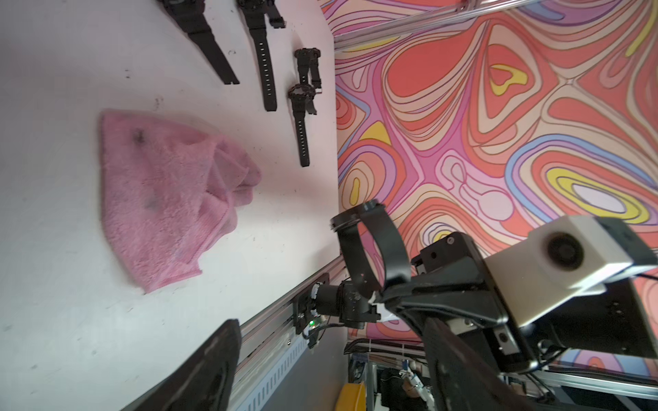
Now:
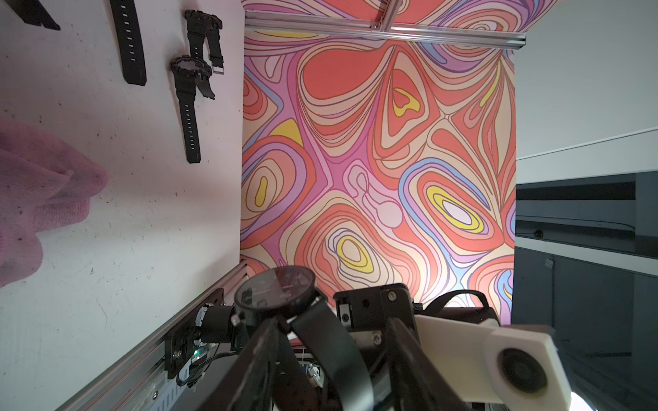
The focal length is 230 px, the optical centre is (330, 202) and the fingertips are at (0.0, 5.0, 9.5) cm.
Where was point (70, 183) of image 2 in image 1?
[247, 175]
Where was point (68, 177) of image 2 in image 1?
[247, 171]
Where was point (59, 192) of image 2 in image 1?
[242, 182]
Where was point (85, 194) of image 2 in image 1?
[252, 183]
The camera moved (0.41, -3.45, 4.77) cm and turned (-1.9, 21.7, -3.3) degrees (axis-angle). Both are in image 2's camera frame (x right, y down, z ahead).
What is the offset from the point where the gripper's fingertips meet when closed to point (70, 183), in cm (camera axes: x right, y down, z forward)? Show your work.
Same point in image 1: (247, 175)
Lens distortion: small
Without the rotation = (247, 175) rotated by (1.9, -21.7, 3.3) degrees = (128, 150)
Shift in x = 128 - 70 = 58 px
Pixels from centre = 128 - 330 = -202 px
Depth = (focal length * move right - pixels from centre * move ahead) / shift = (230 * 0.41 - (-202) * 4.77) / 58 = (94.3 - (-963.54)) / 58 = 1057.84 / 58 = 18.2 cm
Right of the camera = (x - centre x) * depth / focal length = (70 - 330) * 18.2 / 230 = -20.6 cm
Down from the camera = (y - centre y) * depth / focal length = (183 - 202) * 18.2 / 230 = -1.5 cm
From the fingertips = (right, down, depth) - fingertips = (-20.6, -1.5, 18.2) - (0.0, 5.0, 9.5) = (-20.6, -6.5, 8.7) cm
Between the fingers? no
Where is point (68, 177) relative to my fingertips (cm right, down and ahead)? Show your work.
Same point in image 1: (247, 171)
Lens distortion: small
Without the rotation = (247, 171) rotated by (1.9, -21.7, 3.3) degrees = (128, 145)
Shift in x = 128 - 68 = 60 px
Pixels from centre = 128 - 330 = -202 px
Depth = (focal length * move right - pixels from centre * move ahead) / shift = (230 * 0.41 - (-202) * 4.77) / 60 = (94.3 - (-963.54)) / 60 = 1057.84 / 60 = 17.6 cm
Right of the camera = (x - centre x) * depth / focal length = (68 - 330) * 17.6 / 230 = -20.0 cm
Down from the camera = (y - centre y) * depth / focal length = (177 - 202) * 17.6 / 230 = -1.9 cm
From the fingertips = (right, down, depth) - fingertips = (-20.0, -1.9, 17.6) - (0.0, 5.0, 9.5) = (-20.0, -6.9, 8.1) cm
Between the fingers? no
